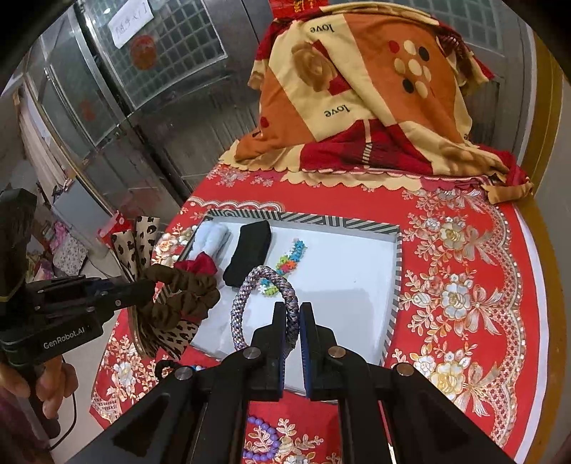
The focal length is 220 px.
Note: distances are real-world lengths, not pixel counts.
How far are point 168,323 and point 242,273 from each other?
14.0 cm

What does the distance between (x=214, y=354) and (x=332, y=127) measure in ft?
1.615

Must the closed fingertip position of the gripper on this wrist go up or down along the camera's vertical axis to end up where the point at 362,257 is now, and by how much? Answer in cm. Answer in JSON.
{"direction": "up", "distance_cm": 3.1}

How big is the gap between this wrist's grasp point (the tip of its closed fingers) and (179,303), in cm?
11.4

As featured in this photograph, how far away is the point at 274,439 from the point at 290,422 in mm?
30

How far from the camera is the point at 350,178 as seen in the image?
389 millimetres

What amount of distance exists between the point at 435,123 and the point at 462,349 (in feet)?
1.421

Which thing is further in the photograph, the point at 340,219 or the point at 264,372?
the point at 340,219

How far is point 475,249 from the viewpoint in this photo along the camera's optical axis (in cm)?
24.6

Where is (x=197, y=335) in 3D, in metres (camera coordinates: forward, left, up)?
(0.290, 0.133, -0.121)

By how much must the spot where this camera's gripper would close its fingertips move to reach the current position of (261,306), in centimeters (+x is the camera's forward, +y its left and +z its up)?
(16.3, 3.7, -3.5)

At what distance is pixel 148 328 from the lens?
16.7 centimetres

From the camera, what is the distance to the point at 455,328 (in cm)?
20.2

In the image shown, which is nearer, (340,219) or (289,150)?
(340,219)

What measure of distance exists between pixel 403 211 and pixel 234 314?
311mm

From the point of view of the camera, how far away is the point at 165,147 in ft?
3.079

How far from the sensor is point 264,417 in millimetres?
207

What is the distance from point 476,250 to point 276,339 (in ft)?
1.094

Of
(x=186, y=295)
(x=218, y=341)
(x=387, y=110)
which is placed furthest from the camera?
(x=387, y=110)

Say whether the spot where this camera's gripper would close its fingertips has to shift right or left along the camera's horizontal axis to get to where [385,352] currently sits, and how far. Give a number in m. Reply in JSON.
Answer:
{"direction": "right", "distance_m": 0.096}

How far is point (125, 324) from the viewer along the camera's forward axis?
332mm

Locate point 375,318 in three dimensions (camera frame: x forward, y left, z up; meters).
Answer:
(0.242, -0.106, -0.079)

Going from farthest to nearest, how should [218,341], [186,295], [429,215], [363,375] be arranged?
[429,215]
[218,341]
[186,295]
[363,375]

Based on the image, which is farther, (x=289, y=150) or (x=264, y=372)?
(x=289, y=150)

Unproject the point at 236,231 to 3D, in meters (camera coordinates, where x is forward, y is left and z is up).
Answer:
(0.386, 0.092, 0.038)

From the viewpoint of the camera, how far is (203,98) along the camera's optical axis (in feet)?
2.105

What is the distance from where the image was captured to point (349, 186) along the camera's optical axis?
38.2 centimetres
